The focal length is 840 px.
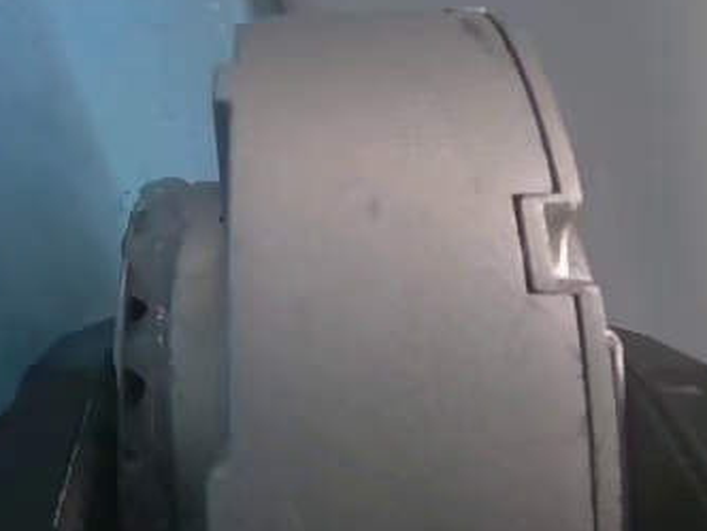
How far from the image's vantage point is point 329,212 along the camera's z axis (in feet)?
0.227

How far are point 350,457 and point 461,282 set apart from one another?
0.054 feet

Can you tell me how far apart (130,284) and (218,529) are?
0.025 m

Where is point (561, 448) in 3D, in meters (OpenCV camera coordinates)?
(0.016, 0.014, 0.066)

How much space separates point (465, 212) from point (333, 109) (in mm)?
15

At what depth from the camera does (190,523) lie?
0.073 meters

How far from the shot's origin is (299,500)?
6.3cm

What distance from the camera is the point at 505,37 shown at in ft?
0.287

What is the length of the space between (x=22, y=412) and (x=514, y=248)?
4.6cm

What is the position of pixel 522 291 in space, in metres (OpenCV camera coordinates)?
(0.013, 0.002, 0.069)

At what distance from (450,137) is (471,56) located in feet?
0.041

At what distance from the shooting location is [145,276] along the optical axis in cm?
7.6

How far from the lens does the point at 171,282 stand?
75 mm

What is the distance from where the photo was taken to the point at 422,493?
6.4 cm

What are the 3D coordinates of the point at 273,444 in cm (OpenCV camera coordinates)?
(-0.6, 1.4, 6.3)

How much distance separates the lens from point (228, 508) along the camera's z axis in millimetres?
62

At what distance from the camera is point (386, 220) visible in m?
0.070

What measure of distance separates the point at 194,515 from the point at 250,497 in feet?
0.043
